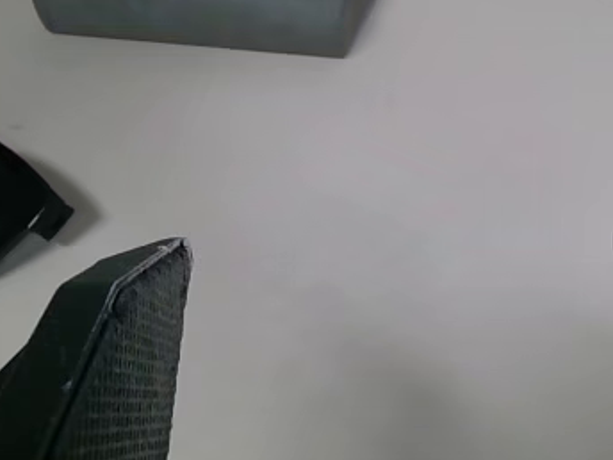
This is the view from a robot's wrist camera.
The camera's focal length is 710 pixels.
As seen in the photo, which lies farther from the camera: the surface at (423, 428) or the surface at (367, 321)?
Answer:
the surface at (367, 321)
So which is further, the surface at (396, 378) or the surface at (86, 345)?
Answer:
the surface at (396, 378)
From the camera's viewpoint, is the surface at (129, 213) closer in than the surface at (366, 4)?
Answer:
yes
